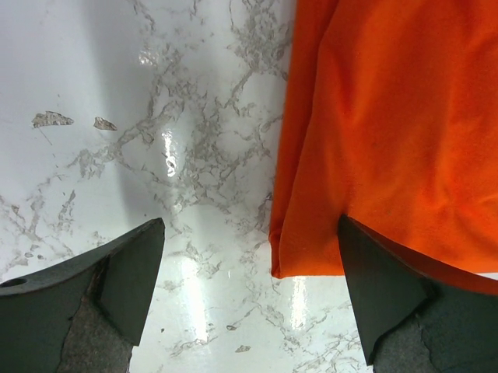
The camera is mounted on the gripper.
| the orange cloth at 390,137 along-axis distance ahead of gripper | 2 centimetres |
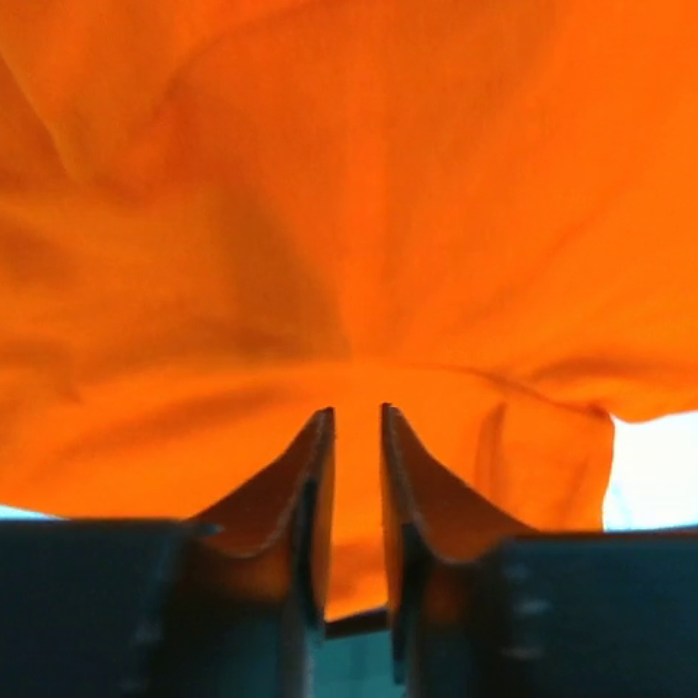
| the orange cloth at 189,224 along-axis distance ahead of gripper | 4 centimetres |
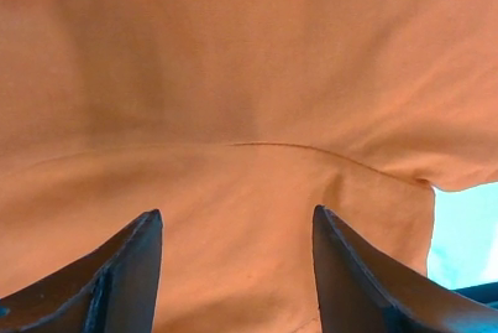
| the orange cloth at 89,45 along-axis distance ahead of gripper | 5 centimetres |
